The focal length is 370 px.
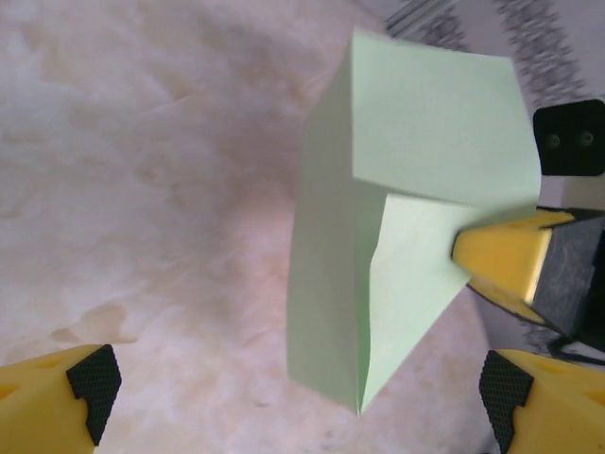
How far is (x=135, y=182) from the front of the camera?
0.252 meters

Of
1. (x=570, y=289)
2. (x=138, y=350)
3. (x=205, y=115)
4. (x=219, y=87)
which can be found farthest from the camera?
(x=219, y=87)

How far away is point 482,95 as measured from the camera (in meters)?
0.201

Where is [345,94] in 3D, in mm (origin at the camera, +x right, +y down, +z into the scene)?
(27, -74, 201)

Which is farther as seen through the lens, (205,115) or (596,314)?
(205,115)

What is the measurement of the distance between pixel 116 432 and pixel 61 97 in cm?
20.3

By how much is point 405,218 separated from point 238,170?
190 mm

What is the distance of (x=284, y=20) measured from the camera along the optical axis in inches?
17.62

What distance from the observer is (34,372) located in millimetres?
75

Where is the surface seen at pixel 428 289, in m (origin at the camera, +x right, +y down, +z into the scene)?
(0.062, 0.028, 0.173)

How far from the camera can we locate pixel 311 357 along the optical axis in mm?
191

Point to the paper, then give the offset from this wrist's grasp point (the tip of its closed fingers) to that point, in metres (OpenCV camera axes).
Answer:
(416, 161), offset (0.058, -0.068, 0.088)

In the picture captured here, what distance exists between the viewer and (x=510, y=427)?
0.082m

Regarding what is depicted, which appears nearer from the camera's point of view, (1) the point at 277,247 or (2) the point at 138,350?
(2) the point at 138,350

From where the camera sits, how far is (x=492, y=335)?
2.244ft

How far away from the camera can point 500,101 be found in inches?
7.86

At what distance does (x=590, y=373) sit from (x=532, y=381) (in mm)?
12

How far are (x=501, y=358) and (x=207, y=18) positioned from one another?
375mm
